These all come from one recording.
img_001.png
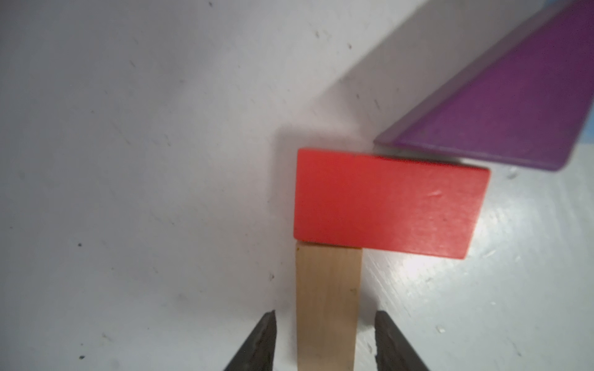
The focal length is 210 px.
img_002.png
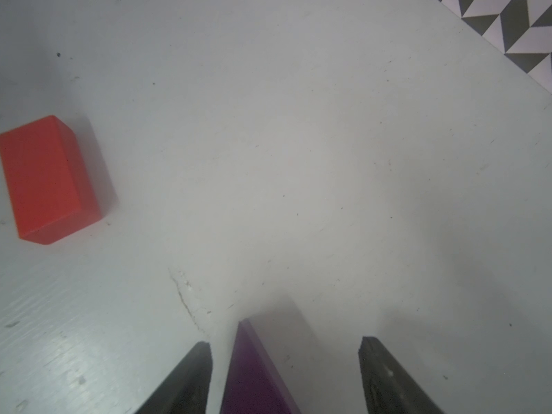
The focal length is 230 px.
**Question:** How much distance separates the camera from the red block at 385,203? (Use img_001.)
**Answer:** About 0.068 metres

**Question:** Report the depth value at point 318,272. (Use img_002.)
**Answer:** About 0.127 metres

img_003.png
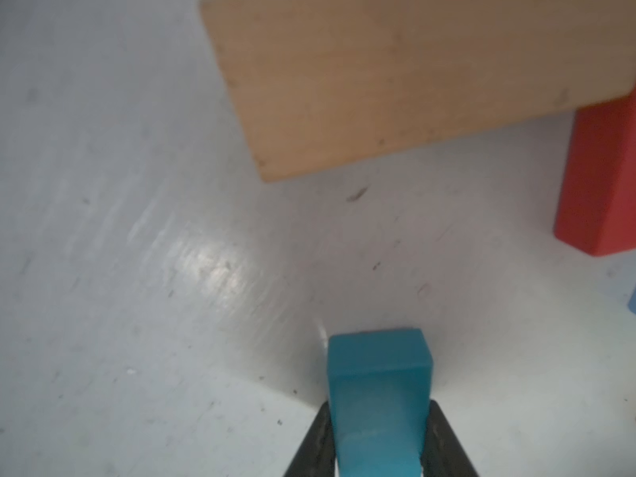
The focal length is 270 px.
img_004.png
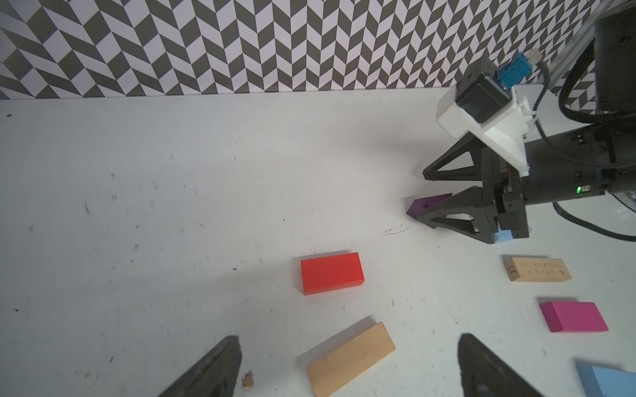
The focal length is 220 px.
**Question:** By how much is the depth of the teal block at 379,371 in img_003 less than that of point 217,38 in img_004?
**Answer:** 0.284 metres

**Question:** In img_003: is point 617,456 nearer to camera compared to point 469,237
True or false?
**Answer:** False

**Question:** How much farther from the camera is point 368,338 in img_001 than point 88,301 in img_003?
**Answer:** 0.023 metres

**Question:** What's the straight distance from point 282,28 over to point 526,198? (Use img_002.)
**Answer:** About 0.208 metres

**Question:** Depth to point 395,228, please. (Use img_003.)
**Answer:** About 0.067 metres

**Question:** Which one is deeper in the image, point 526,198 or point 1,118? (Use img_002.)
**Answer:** Point 526,198

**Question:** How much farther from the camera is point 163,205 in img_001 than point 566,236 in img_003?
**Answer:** 0.025 metres

